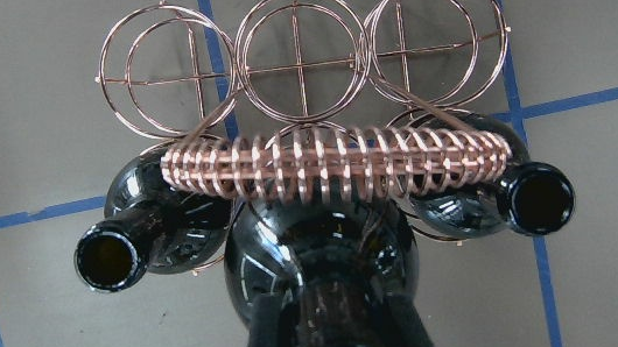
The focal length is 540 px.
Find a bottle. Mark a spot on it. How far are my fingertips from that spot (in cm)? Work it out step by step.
Where the fingertips would meet: at (332, 328), depth ≈ 16.0 cm
Bottle: at (157, 228), depth ≈ 23.7 cm
Ahead = object depth - fingertip depth = 23.7 - 16.0 = 7.7 cm
Right of the fingertips ≈ -7.1 cm
Down from the fingertips ≈ -1.5 cm
Straight-line distance = sqrt(ahead^2 + right^2 + down^2) = sqrt(7.7^2 + (-7.1)^2 + (-1.5)^2) = 10.6 cm
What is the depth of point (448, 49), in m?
0.453
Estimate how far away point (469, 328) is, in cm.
47.2
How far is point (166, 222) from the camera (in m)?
0.251
